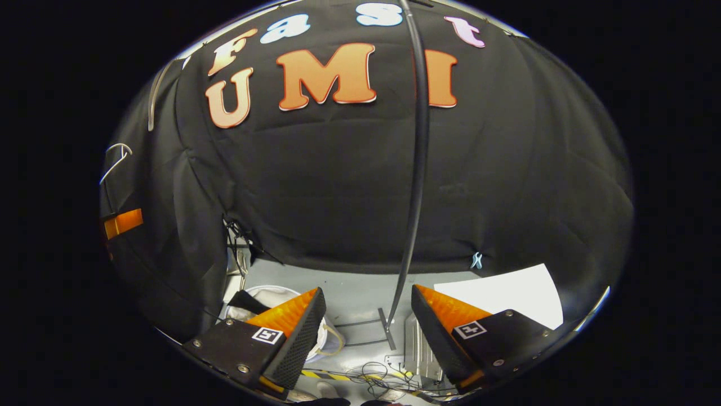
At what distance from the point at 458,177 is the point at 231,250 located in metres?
1.774

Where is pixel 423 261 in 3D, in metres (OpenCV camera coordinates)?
(0.428, 0.430, 1.160)

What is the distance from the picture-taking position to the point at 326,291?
3.938 ft

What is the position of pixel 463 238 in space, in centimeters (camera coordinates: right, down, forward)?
(64.0, 22.3, 99.8)

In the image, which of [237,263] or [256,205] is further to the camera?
[237,263]

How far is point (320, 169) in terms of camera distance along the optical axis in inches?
30.42

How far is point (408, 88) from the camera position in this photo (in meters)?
0.528

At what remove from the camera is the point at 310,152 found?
72.0 centimetres

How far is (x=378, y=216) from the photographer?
92.8 cm

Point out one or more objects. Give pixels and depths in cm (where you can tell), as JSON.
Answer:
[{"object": "hamper", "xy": [270, 293]}, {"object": "thin dark curved pole", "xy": [419, 169], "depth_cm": 25.7}]

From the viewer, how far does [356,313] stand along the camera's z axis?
3.430 feet

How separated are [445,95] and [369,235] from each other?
90.7 cm

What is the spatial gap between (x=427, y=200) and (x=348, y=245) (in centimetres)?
57.5

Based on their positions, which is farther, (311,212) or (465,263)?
(465,263)

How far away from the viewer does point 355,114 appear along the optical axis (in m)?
0.608

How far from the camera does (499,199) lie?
0.806m

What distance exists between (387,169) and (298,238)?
2.492 ft

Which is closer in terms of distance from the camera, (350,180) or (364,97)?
(364,97)
